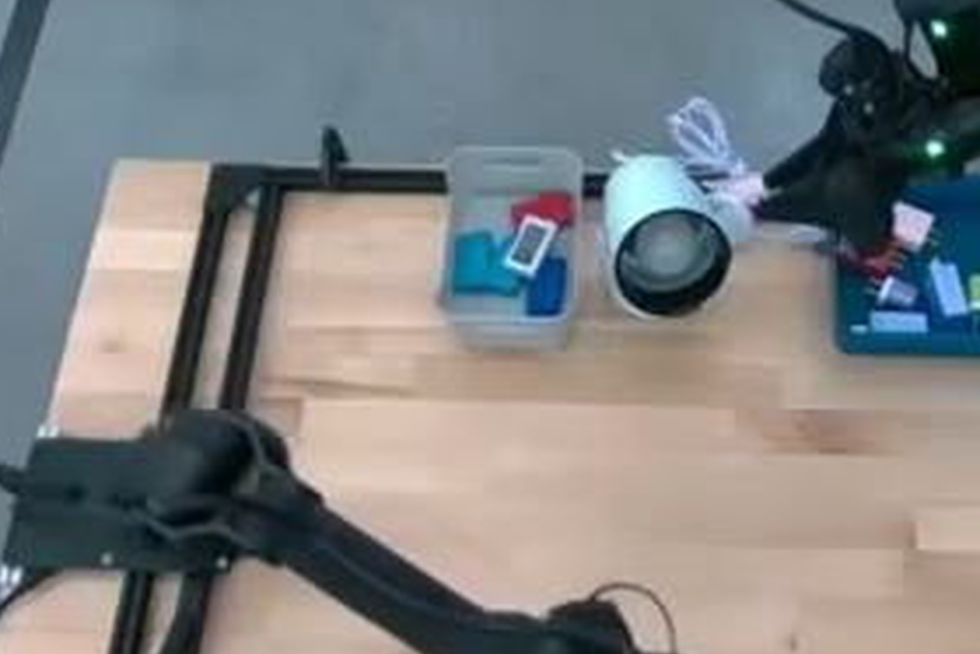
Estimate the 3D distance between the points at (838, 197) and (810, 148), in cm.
12.8
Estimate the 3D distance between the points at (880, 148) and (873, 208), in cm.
6.5
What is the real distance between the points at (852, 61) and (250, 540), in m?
0.47
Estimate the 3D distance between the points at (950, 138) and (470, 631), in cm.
44.0
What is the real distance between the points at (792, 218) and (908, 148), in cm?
9.5
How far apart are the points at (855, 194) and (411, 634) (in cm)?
38.4
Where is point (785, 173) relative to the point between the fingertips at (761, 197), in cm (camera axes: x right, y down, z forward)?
1.9, -2.0, 0.9
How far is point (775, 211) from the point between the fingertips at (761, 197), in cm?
3.5
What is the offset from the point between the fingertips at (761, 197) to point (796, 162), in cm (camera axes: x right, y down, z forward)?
2.6, -2.7, 0.4
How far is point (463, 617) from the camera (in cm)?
66.9
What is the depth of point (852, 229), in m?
0.72
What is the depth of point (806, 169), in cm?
83.5
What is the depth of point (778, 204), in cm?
79.2
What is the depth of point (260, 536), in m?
0.64
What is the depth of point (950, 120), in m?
0.73
